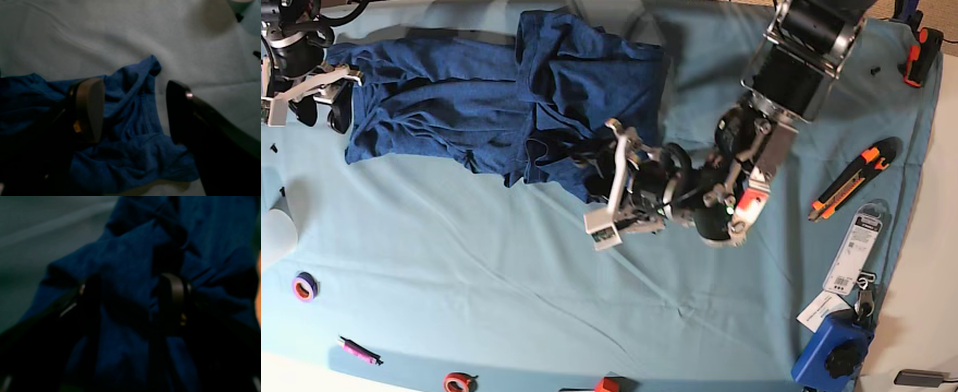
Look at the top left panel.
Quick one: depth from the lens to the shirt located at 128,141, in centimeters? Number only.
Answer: 18.8
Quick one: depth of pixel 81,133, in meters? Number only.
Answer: 0.088
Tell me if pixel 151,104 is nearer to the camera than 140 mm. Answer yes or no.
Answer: No.
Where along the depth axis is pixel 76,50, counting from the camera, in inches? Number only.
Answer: 10.5
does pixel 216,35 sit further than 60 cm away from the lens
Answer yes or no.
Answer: No.
